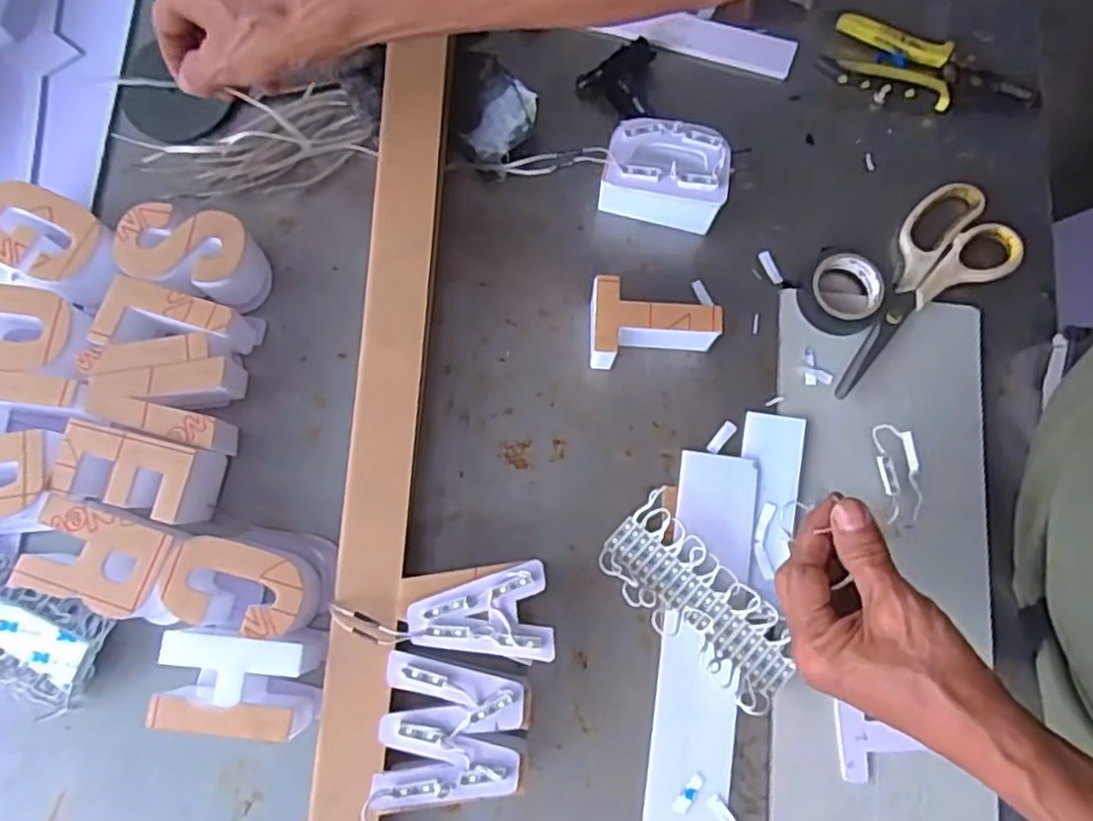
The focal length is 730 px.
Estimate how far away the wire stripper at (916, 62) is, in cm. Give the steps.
Endpoints: (833, 29), (1040, 93)
True span ≈ 16.4 cm
Apparent span = √((1040 - 833)² + (93 - 29)²) = 217 px
Depth = focal length × true span / apparent span = 730 × 16.4 / 217 = 55.2 cm
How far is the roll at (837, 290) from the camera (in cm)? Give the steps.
Endpoints: (800, 290), (885, 290)
True span ≈ 6.0 cm
Apparent span = 885 - 800 = 85 px
Depth = focal length × true span / apparent span = 730 × 6.0 / 85 = 51.5 cm
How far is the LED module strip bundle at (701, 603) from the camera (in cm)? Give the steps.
Endpoints: (624, 520), (778, 691)
True span ≈ 14.6 cm
Apparent span = √((778 - 624)² + (691 - 520)²) = 230 px
Depth = focal length × true span / apparent span = 730 × 14.6 / 230 = 46.3 cm
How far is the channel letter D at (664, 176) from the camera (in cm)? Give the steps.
Endpoints: (606, 160), (728, 189)
True span ≈ 8.9 cm
Apparent span = √((728 - 606)² + (189 - 160)²) = 125 px
Depth = focal length × true span / apparent span = 730 × 8.9 / 125 = 52.0 cm
